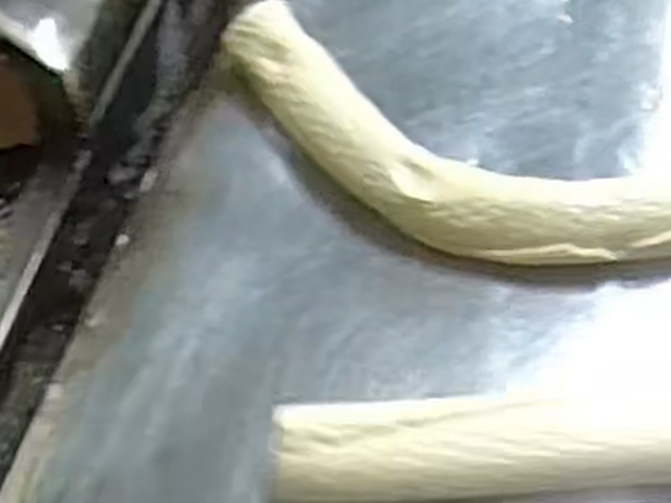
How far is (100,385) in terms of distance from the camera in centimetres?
56.3

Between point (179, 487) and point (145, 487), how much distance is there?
16 mm

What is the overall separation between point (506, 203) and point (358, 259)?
8.9 cm

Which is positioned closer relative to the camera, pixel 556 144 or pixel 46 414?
pixel 46 414

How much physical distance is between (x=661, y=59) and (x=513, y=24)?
9.9 cm

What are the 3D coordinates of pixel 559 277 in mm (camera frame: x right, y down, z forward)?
(122, 14, 577)

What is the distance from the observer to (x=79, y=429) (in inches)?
21.61

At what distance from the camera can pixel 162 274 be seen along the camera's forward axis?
601 mm

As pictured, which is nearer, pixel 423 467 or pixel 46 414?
pixel 423 467

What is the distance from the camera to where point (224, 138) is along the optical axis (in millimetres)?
649

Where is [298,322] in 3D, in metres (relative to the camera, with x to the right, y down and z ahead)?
(-0.019, 0.038, 0.578)

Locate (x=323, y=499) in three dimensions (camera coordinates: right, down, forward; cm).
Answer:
(-0.5, 11.3, 49.0)

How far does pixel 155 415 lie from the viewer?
1.811 feet

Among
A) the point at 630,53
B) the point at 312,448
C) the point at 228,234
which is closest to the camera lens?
the point at 312,448

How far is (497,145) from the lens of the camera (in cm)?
63.3

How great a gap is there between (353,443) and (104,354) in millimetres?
157

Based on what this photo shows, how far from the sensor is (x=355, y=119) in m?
0.598

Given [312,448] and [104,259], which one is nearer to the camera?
[312,448]

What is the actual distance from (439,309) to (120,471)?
0.594 ft

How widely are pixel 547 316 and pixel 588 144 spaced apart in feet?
0.428

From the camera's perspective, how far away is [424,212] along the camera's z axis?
1.897 ft

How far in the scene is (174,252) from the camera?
610mm

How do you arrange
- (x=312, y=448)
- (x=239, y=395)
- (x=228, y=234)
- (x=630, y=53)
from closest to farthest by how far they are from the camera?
(x=312, y=448)
(x=239, y=395)
(x=228, y=234)
(x=630, y=53)
